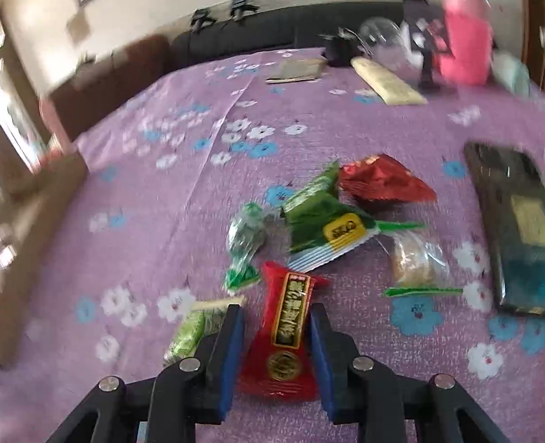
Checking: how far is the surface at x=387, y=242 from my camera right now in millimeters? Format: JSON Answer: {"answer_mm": 136}
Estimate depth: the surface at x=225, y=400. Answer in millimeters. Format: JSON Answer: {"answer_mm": 67}
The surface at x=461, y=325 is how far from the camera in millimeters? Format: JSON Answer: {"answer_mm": 100}
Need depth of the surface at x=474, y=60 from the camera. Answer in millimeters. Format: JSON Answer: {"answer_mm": 244}
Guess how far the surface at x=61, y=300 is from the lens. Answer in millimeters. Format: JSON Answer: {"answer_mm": 167}
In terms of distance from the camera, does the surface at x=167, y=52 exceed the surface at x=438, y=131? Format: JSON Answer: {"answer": true}
